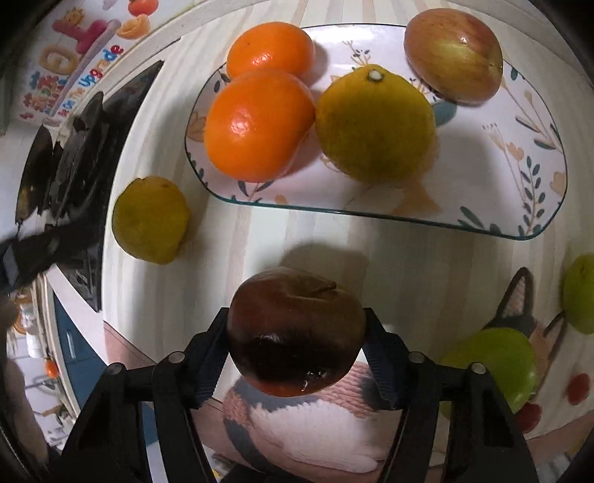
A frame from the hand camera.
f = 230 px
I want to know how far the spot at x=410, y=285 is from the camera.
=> 12.2 cm
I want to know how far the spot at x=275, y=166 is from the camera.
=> 10.4 cm
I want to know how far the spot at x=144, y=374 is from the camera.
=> 6.4 cm
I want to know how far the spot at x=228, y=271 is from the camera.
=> 16.0 cm
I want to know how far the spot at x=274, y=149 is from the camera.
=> 9.6 cm
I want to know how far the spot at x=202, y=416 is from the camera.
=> 16.9 cm
